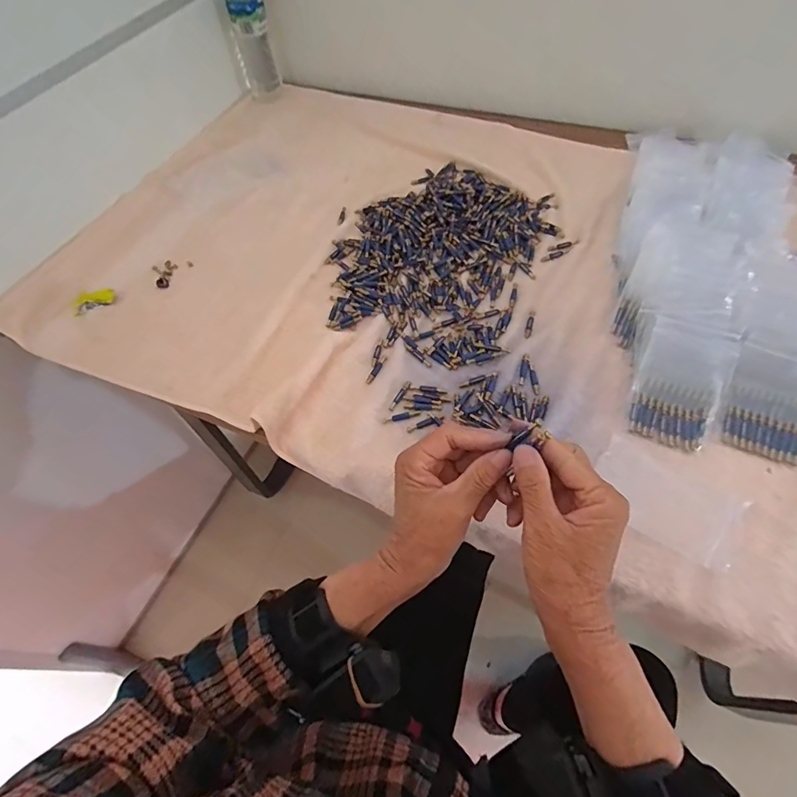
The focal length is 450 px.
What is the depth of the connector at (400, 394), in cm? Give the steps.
Edge pixels: (409, 381), (389, 410)
Physical size ≈ 3.8 cm
Apparent size = √((409 − 389)² + (410 − 381)²) = 35 px
Depth = focal length × physical size ÷ apparent size = 450 × 3.8 ÷ 35 = 48.9 cm
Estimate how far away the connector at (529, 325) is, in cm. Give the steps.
Edge pixels: (532, 312), (526, 339)
Physical size ≈ 3.2 cm
Apparent size = √((532 − 526)² + (339 − 312)²) = 28 px
Depth = focal length × physical size ÷ apparent size = 450 × 3.2 ÷ 28 = 51.4 cm
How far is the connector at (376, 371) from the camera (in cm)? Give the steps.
Edge pixels: (382, 358), (368, 384)
Physical size ≈ 3.3 cm
Apparent size = √((382 − 368)² + (384 − 358)²) = 30 px
Depth = focal length × physical size ÷ apparent size = 450 × 3.3 ÷ 30 = 49.5 cm
